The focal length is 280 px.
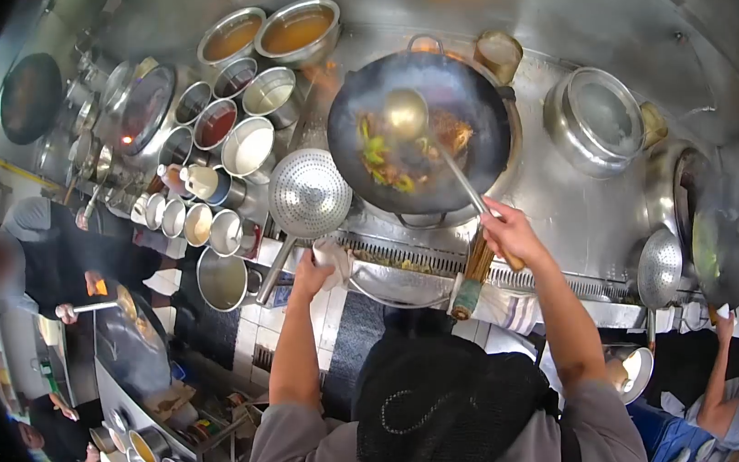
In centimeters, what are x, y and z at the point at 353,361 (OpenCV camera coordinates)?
(-10.0, 71.8, 143.4)

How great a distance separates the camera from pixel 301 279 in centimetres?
60.4

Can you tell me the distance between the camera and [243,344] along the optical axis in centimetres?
155.0

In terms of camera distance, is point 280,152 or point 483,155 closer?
point 483,155

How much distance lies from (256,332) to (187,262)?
761 millimetres

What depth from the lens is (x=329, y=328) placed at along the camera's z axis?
149.4 cm

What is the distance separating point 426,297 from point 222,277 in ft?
2.751

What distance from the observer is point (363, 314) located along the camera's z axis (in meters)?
1.448

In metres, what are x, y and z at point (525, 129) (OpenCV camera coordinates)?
(0.508, -0.331, 0.773)

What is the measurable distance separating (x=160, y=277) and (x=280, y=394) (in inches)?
85.06

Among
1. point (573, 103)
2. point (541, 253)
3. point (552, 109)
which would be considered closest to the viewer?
point (541, 253)

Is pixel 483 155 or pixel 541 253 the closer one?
pixel 541 253

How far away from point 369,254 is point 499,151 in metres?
0.437

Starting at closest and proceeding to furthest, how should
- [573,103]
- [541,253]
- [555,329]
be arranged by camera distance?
[555,329] → [541,253] → [573,103]

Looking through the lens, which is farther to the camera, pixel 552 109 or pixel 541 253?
pixel 552 109

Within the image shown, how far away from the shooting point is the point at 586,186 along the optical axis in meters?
0.688

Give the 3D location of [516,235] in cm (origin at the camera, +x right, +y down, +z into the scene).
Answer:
(25.2, 0.9, 43.9)

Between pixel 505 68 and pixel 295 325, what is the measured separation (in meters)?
0.908

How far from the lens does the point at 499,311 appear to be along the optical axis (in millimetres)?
621

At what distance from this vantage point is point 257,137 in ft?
2.592

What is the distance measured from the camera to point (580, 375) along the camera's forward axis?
0.942 feet

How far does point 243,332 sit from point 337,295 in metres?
0.695

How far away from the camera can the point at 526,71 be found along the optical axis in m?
0.784
